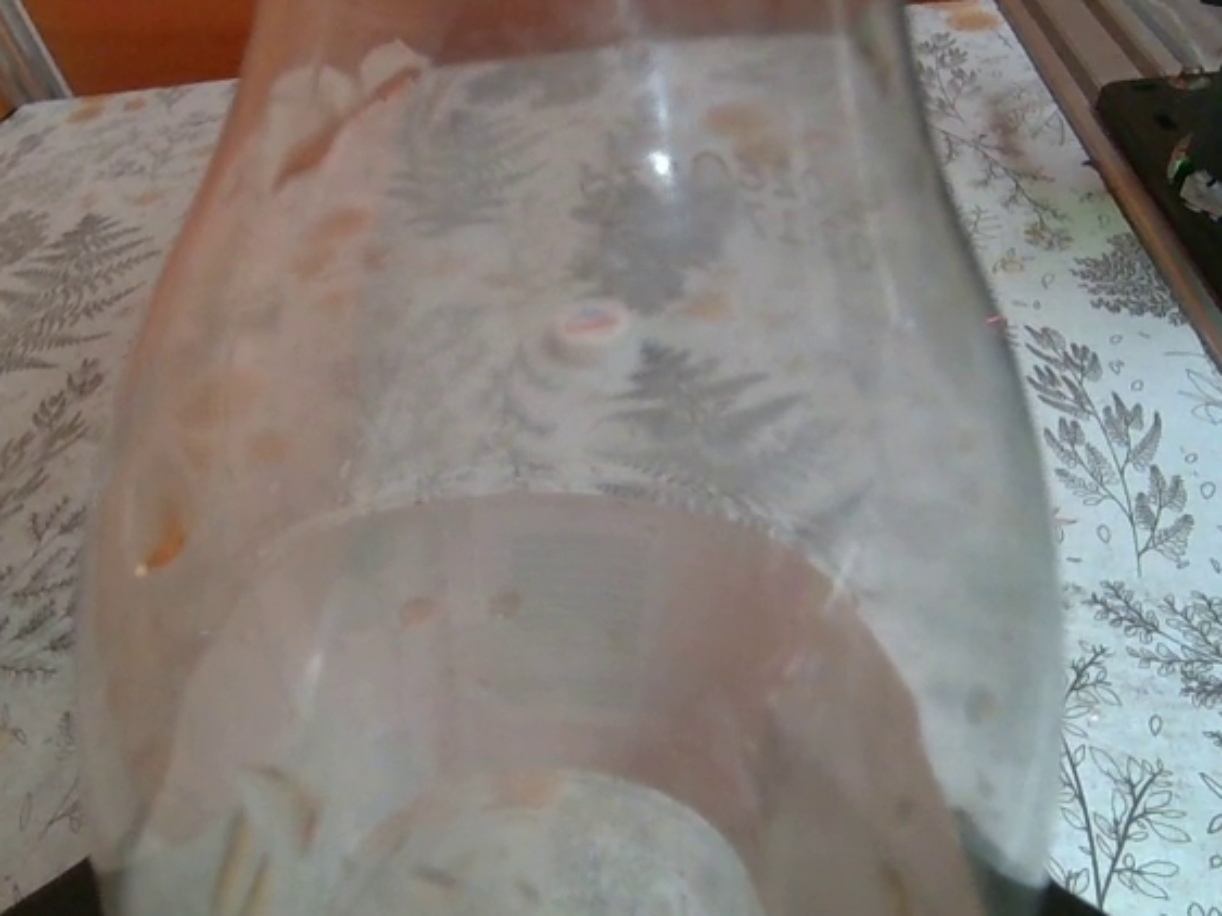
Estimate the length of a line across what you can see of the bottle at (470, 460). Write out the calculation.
Actual span ≈ 33.7 cm
Endpoints: (111, 460), (1036, 460)
Span in pixels = 1036 - 111 = 925 px
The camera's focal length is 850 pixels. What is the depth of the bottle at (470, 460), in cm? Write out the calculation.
Depth = focal length * actual span / span in pixels = 850 * 33.7 / 925 = 31.0 cm
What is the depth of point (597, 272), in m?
0.353
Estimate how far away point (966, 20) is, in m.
0.500
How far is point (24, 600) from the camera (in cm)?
29.9
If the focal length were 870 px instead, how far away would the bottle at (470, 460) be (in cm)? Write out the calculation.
Depth = focal length * actual span / span in pixels = 870 * 33.7 / 925 = 31.7 cm
